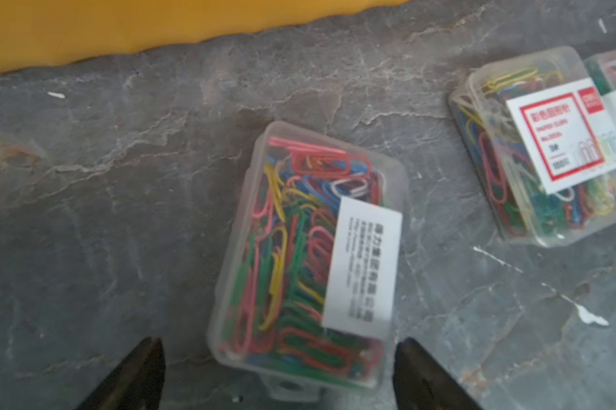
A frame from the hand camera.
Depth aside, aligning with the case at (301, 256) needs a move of one centimetre to the right and two centimetres up.
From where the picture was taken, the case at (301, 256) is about ten centimetres away.
